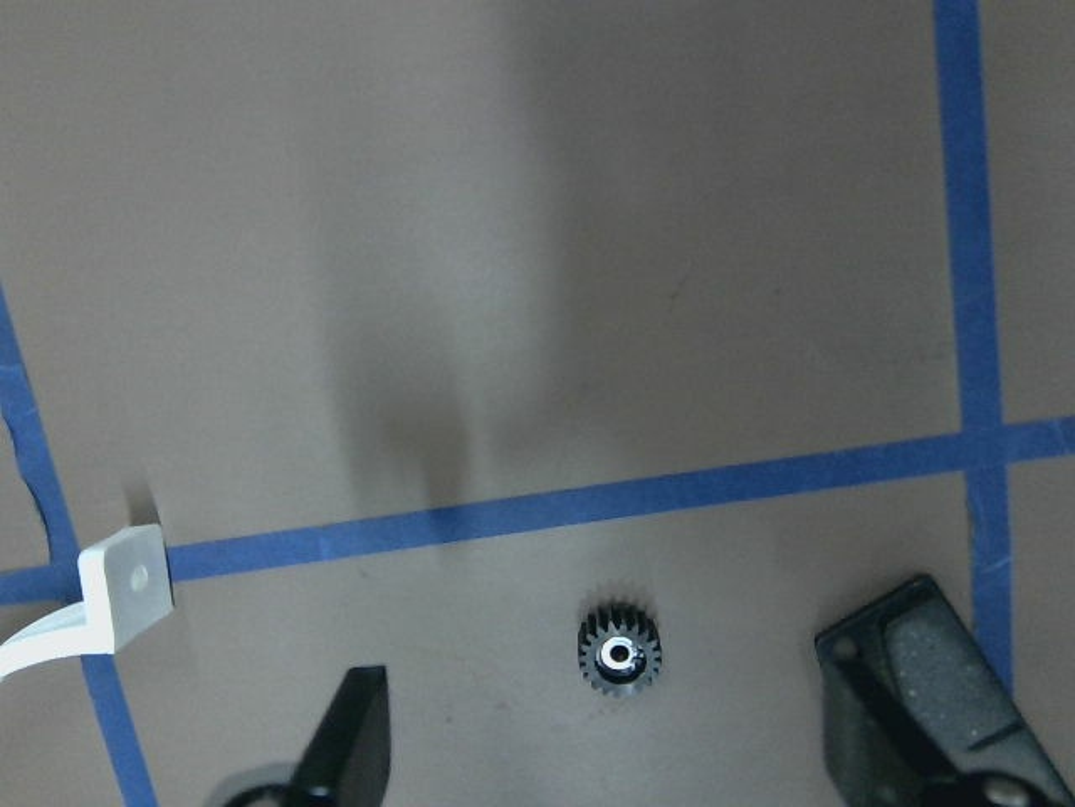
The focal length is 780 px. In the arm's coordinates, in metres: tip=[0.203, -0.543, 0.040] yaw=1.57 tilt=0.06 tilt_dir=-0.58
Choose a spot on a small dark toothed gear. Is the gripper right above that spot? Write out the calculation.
Small dark toothed gear: at (617, 634)
Going straight down, the gripper lands at: (595, 594)
Offset right in the picture ≈ 0.005 m
Offset up in the picture ≈ -0.009 m
Picture right, in the arm's axes = (cos(yaw), sin(yaw)) = (cos(1.57), sin(1.57)) = (0.001, 1.000)
Picture up, in the arm's axes = (-sin(yaw), cos(yaw)) = (-1.000, 0.001)
Move = offset right · picture right + offset up · picture up = 0.005 · (0.001, 1.000) + (-0.009) · (-1.000, 0.001) = (0.009, 0.005) m
New position = tip + move = (0.203, -0.543) + (0.009, 0.005) = (0.212, -0.538) m
Distance to move = √(0.009² + 0.005²) = 0.010 m
Lined up (within 0.02 m)? 0.010 < 0.02, so yes
